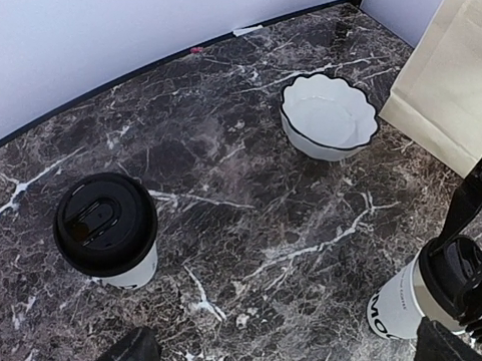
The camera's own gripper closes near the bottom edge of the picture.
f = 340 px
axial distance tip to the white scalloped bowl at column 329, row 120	41 centimeters
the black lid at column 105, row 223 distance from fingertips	20 centimeters
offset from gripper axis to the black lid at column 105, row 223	13 centimeters to the left; 5 centimeters down
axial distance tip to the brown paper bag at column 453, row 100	36 centimeters
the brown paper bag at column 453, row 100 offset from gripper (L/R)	23 centimeters to the right
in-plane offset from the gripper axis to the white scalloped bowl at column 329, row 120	7 centimeters to the right; 5 centimeters down
